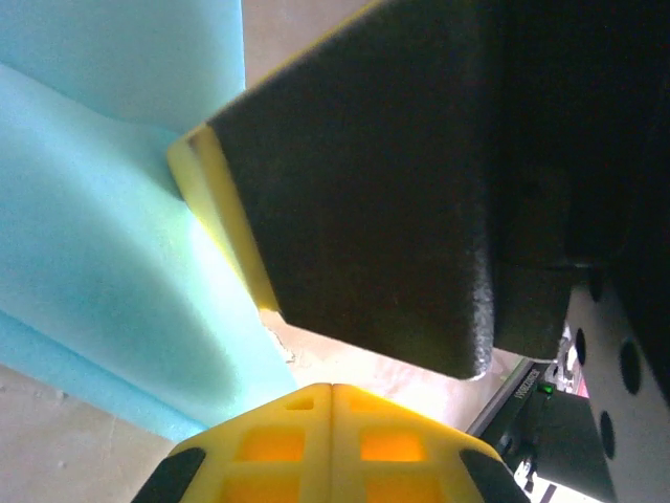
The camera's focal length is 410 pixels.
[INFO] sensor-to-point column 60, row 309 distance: 75 mm
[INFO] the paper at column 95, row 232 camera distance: 79 mm
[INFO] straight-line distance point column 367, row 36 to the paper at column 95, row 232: 64 mm
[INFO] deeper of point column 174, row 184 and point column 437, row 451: Point column 174, row 184
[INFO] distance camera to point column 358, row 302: 63 mm
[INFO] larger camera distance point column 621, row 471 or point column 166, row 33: Point column 166, row 33
